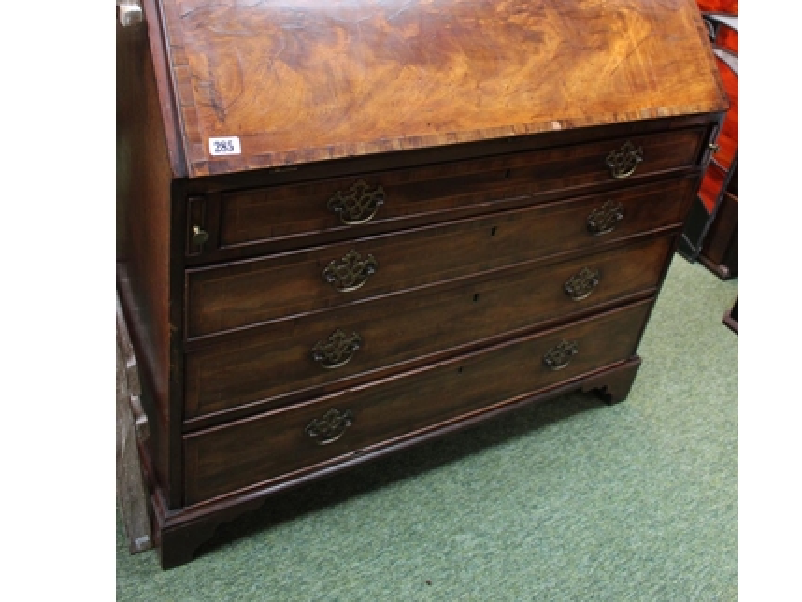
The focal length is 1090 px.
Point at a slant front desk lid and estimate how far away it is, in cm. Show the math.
Pixel: (399, 17)
Edge pixels: (146, 6), (707, 40)
Apparent size = √((707 - 146)² + (40 - 6)²) = 562 px
True size ≈ 90.5 cm
Depth = focal length · true size / apparent size = 1090 · 90.5 / 562 = 175.5 cm
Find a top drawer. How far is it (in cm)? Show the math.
Pixel: (432, 189)
Edge pixels: (189, 227), (701, 144)
Apparent size = √((701 - 189)² + (227 - 144)²) = 519 px
True size ≈ 84.4 cm
Depth = focal length · true size / apparent size = 1090 · 84.4 / 519 = 177.3 cm
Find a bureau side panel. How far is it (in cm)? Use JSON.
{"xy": [143, 217], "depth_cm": 179.8}
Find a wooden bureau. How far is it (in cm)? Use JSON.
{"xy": [386, 165], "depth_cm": 169.6}
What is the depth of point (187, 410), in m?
1.766
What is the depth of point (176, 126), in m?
1.551
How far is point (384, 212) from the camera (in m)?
1.759
